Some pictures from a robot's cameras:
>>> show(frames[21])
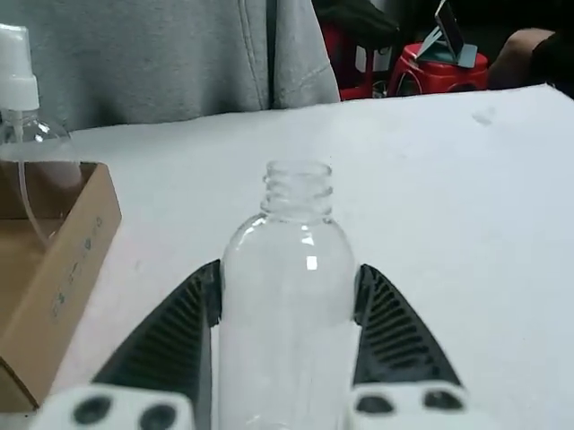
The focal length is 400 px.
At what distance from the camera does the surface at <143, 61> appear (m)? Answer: 0.406 m from the camera.
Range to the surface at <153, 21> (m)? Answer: I'd estimate 0.383 m.
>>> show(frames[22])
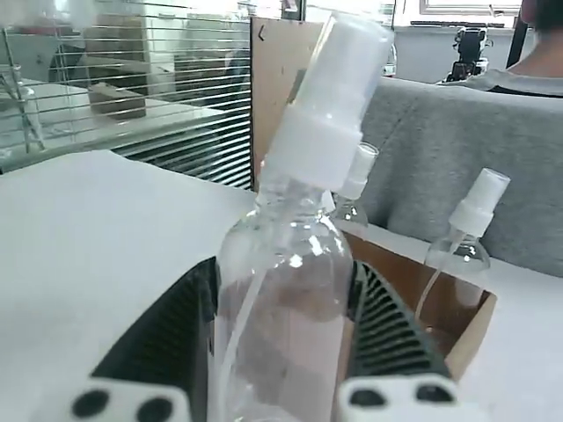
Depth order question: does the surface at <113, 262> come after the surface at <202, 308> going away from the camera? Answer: yes
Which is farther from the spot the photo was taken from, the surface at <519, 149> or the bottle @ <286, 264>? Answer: That's the surface at <519, 149>.
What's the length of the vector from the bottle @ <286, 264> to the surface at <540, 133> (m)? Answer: About 0.369 m apart.
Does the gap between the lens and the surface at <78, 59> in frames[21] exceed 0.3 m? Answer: yes
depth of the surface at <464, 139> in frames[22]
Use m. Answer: Roughly 0.419 m from the viewpoint.
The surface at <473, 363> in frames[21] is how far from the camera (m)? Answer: The camera is 0.239 m from the surface at <473, 363> in frames[21].
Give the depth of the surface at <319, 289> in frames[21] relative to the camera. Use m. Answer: Maybe 0.123 m.
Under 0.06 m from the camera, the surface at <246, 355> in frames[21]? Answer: no
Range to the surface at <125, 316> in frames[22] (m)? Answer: Approximately 0.327 m.
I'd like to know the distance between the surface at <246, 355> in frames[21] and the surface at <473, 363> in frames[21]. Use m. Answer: It comes to 0.168 m.
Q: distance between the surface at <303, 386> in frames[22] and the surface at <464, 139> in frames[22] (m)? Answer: Somewhere around 0.361 m.
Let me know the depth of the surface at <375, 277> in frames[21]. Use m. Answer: Roughly 0.128 m from the viewpoint.
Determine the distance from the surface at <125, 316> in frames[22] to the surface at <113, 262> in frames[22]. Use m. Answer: Approximately 0.084 m.
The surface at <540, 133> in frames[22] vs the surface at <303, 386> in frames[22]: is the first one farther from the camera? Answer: yes
